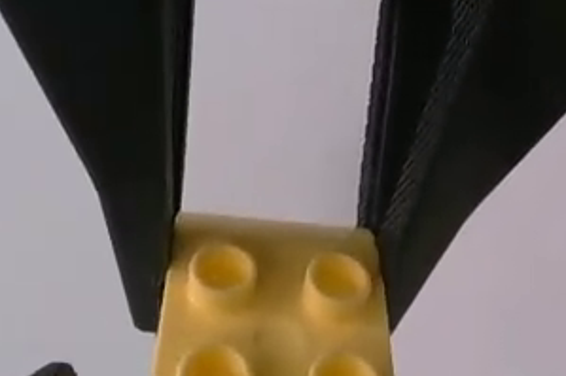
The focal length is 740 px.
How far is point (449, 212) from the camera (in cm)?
9.8
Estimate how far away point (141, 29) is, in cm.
7.5
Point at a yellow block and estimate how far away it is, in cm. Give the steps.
Location: (271, 365)
Opposite edges: (154, 362), (392, 374)
Span in pixels = sqrt((392 - 154)^2 + (374 - 362)^2) = 238 px
True span ≈ 3.0 cm
Distance from the camera = focal length * true span / span in pixels = 740 * 3.0 / 238 = 9.3 cm
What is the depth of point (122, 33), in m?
0.076
